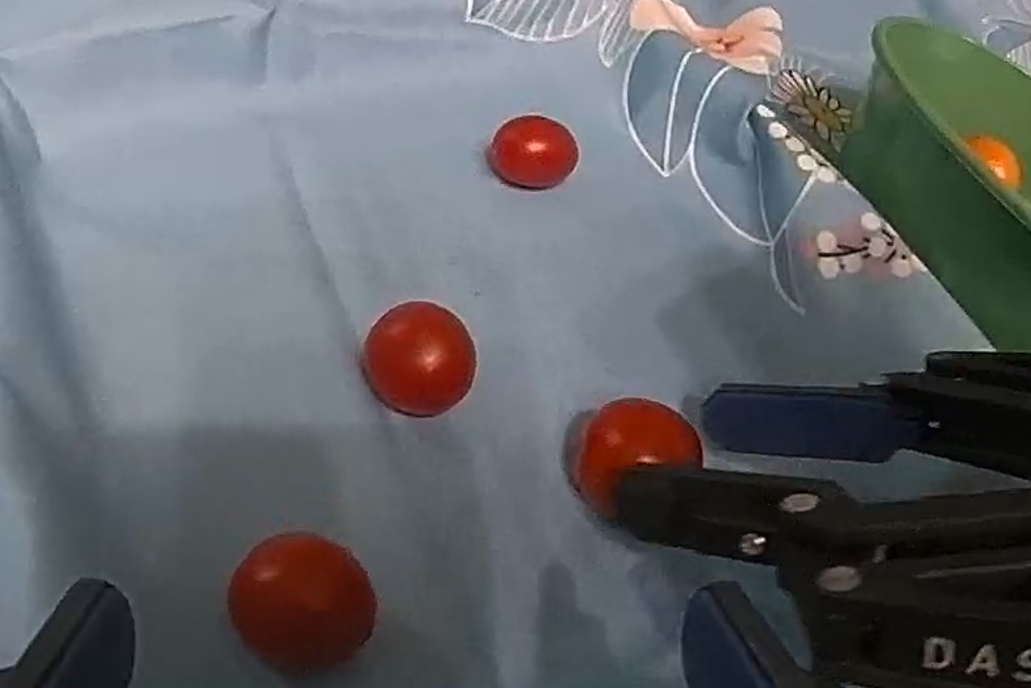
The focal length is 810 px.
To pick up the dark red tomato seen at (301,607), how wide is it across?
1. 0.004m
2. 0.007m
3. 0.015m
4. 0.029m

4

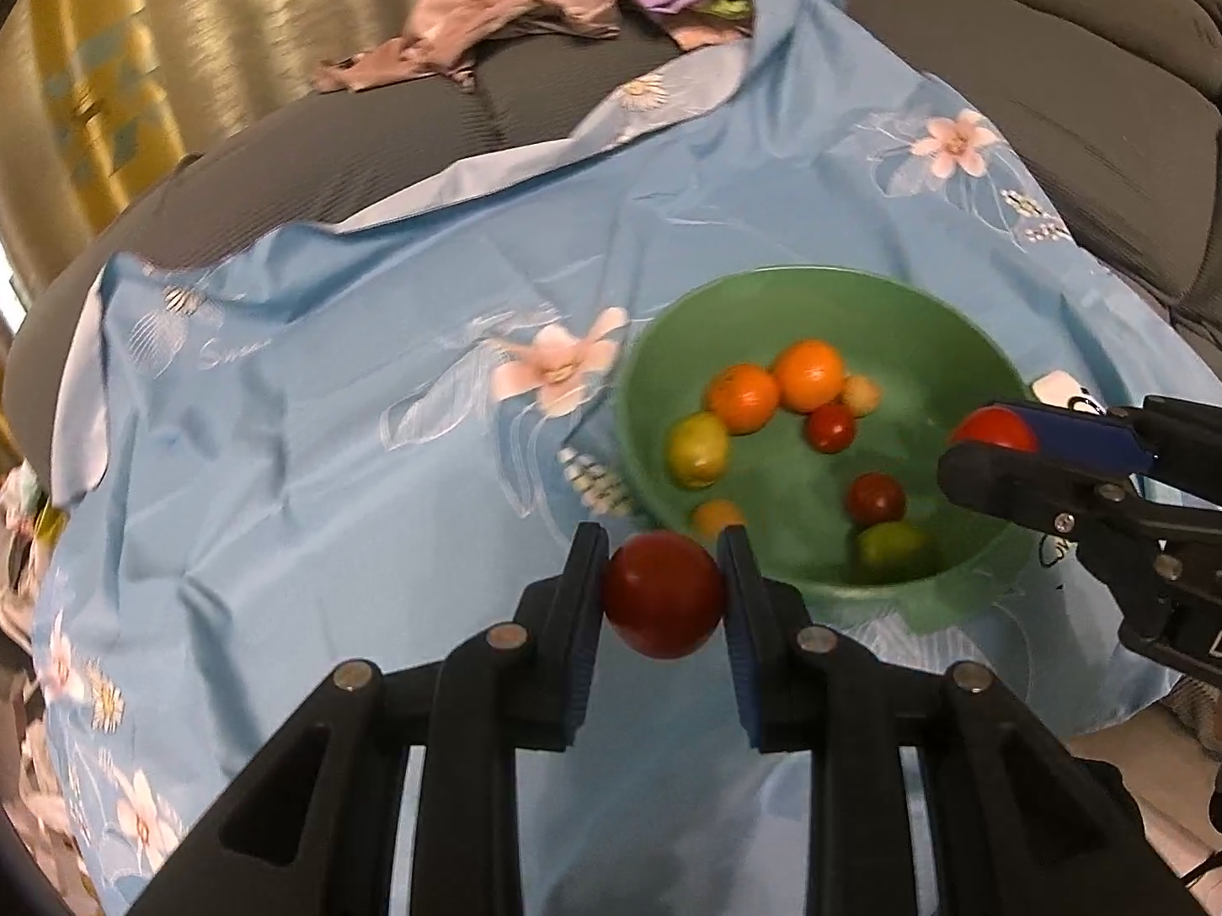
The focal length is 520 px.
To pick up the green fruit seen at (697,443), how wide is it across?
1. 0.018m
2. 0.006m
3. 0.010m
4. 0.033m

4

